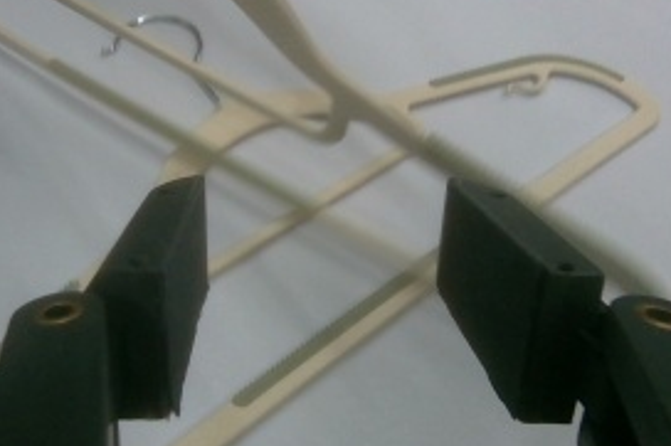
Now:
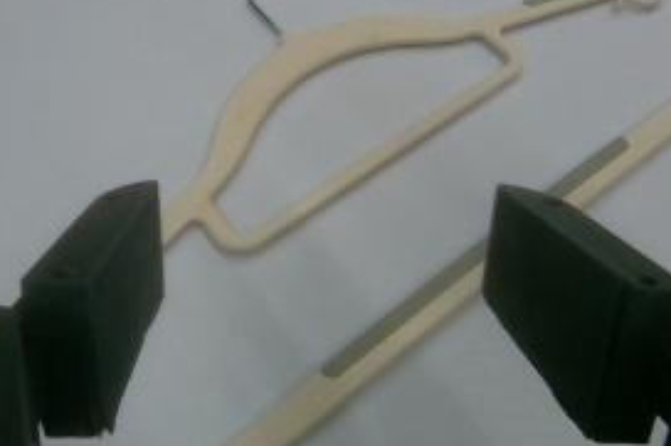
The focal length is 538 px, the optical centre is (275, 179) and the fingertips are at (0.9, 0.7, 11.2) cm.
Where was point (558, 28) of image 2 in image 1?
[457, 107]
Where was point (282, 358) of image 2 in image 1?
[196, 395]
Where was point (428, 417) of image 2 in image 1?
[319, 442]
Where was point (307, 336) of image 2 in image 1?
[222, 371]
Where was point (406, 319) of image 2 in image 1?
[309, 356]
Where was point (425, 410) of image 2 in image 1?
[317, 436]
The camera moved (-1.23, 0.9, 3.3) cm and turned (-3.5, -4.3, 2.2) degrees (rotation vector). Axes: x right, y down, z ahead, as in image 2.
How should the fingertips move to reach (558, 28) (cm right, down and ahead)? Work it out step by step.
Same point in image 1: (457, 107)
Lens distortion: small
Corrected for the turn = (457, 107) rotated by (3.5, 4.3, -2.2) degrees = (502, 63)
Disparity in x = 502 - 558 = -56 px
Pixels from centre = 502 - 275 = 227 px
Depth = (focal length * move right - pixels from centre * move ahead) / disparity = (538 * (-1.23) - 227 * 3.3) / (-56) = (-661.74 - 749.1) / (-56) = -1410.84 / (-56) = 25.2 cm
Right of the camera ≈ 13.4 cm
Down from the camera ≈ -7.2 cm
Offset = (right, down, depth) - fingertips = (13.4, -7.2, 25.2) - (0.9, 0.7, 11.2) = (12.5, -7.9, 14.0) cm
Between the fingers? no
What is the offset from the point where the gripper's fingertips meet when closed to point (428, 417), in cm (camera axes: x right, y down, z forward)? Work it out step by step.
Same point in image 1: (319, 442)
Lens distortion: small
Corrected for the turn = (319, 442) rotated by (3.5, 4.3, -2.2) degrees = (368, 402)
Disparity in x = 368 - 428 = -60 px
Pixels from centre = 368 - 275 = 93 px
Depth = (focal length * move right - pixels from centre * move ahead) / disparity = (538 * (-1.23) - 93 * 3.3) / (-60) = (-661.74 - 306.9) / (-60) = -968.64 / (-60) = 16.1 cm
Right of the camera = (x - centre x) * depth / focal length = (428 - 275) * 16.1 / 538 = 4.6 cm
Down from the camera = (y - centre y) * depth / focal length = (417 - 179) * 16.1 / 538 = 7.1 cm
Offset = (right, down, depth) - fingertips = (4.6, 7.1, 16.1) - (0.9, 0.7, 11.2) = (3.7, 6.4, 4.9) cm
Between the fingers? no
